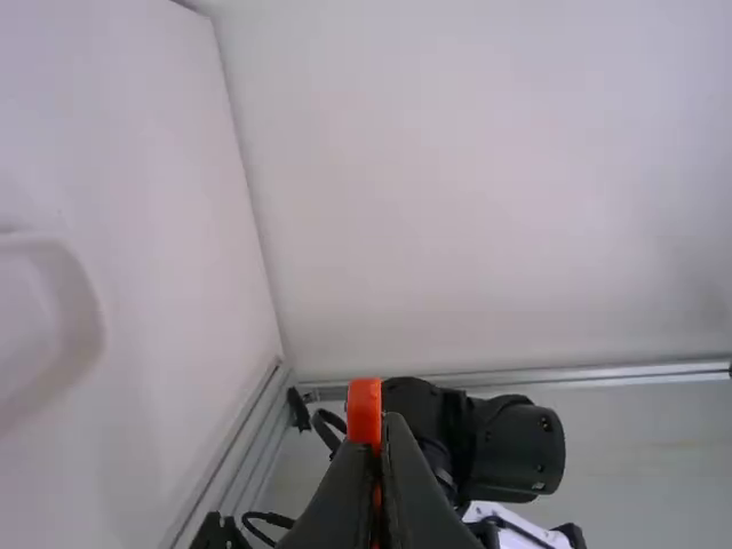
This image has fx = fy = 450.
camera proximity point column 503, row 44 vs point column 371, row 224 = Point column 503, row 44
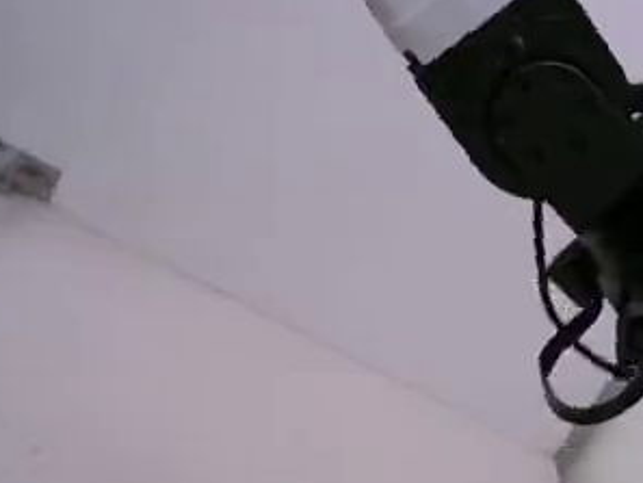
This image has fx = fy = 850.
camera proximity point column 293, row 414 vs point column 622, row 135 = Point column 622, row 135
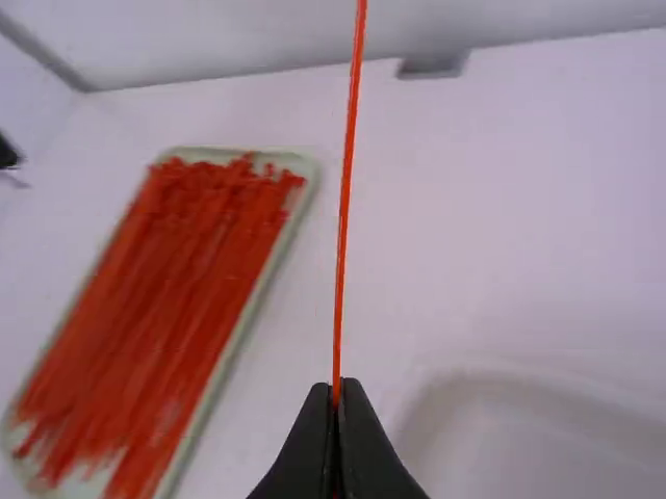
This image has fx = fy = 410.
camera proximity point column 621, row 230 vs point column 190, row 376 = Point column 621, row 230
